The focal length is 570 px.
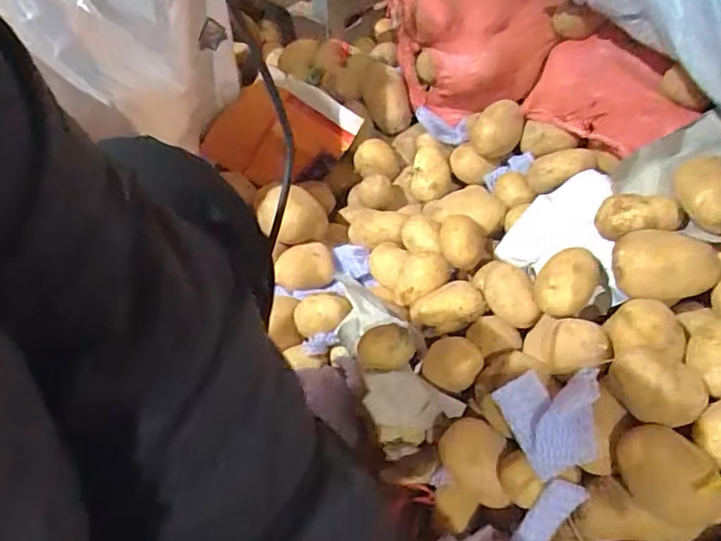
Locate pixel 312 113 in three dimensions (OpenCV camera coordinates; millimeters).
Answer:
(-74, -243, 879)

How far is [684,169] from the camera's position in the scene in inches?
24.31

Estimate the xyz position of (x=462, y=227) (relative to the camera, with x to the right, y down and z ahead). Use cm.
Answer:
(13.5, -5.6, 74.0)

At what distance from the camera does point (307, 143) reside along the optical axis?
2.922ft

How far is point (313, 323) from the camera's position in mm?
712

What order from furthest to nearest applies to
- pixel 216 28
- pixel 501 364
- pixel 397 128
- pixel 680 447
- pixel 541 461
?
pixel 397 128 > pixel 216 28 > pixel 501 364 > pixel 541 461 > pixel 680 447

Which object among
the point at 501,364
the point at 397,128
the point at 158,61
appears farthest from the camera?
the point at 397,128

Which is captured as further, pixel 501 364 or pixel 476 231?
pixel 476 231

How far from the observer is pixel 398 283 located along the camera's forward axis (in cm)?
74.6

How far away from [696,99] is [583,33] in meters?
0.228

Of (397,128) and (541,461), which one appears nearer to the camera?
(541,461)

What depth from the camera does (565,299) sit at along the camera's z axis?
23.12 inches

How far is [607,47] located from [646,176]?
296mm

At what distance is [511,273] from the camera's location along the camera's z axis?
0.630 m

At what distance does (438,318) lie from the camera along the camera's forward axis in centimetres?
67.9

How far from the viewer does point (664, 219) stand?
611mm

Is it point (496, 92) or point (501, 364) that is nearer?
point (501, 364)

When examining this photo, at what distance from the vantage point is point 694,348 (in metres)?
0.551

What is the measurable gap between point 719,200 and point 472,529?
42.2 cm

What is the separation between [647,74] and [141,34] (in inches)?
27.12

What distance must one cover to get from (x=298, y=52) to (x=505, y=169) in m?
0.443

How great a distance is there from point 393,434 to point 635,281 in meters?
0.317

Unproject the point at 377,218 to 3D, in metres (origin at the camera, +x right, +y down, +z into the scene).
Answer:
(0.026, -0.079, 0.865)
